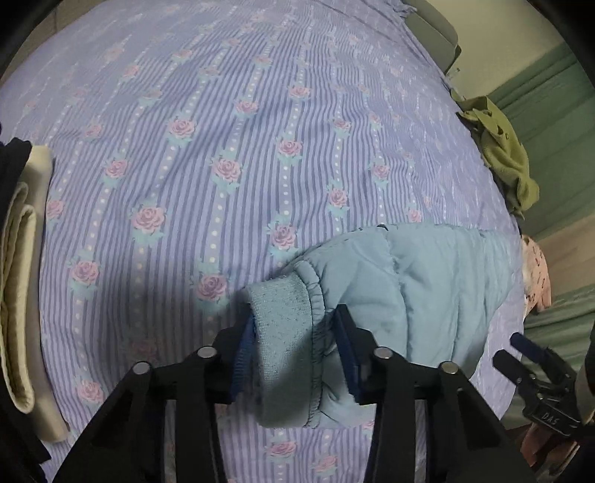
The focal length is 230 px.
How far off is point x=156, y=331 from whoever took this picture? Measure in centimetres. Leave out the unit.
12.1
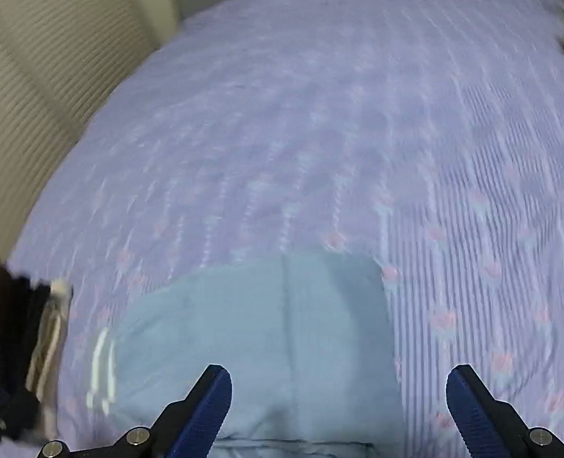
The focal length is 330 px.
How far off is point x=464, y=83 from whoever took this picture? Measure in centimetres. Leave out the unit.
42.5
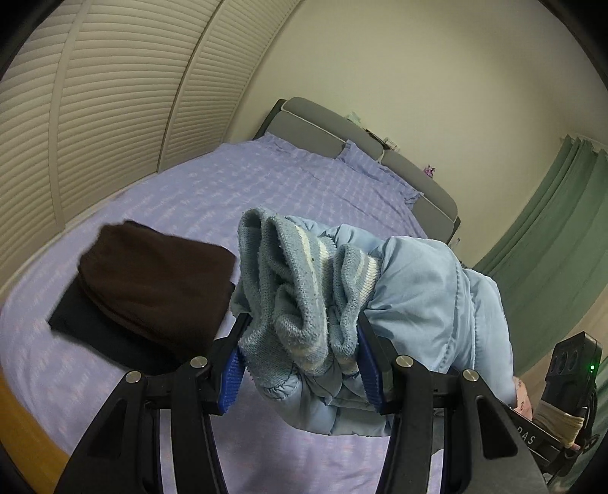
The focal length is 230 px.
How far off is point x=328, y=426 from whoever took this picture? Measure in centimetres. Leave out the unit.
11.4
